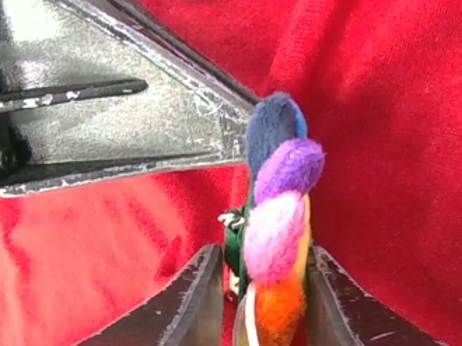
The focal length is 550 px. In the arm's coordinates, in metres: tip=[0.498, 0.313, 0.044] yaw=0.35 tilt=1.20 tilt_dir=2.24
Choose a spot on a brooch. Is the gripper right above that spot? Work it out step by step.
Brooch: pixel (279, 234)
Going straight down, the gripper lands at: (286, 260)
Offset right in the picture ≈ 0.025 m
Offset up in the picture ≈ 0.002 m
Picture right, in the arm's axes = (cos(yaw), sin(yaw)) = (cos(0.35), sin(0.35)) = (0.939, 0.343)
Picture up, in the arm's axes = (-sin(yaw), cos(yaw)) = (-0.343, 0.939)
Move = offset right × picture right + offset up × picture up = 0.025 × (0.939, 0.343) + 0.002 × (-0.343, 0.939) = (0.023, 0.010) m
Goal = tip + move = (0.498, 0.313) + (0.023, 0.010) = (0.521, 0.323) m
Length of the move = √(0.023² + 0.010²) = 0.025 m
Lined up (within 0.02 m)? 0.025 ≥ 0.02, so no
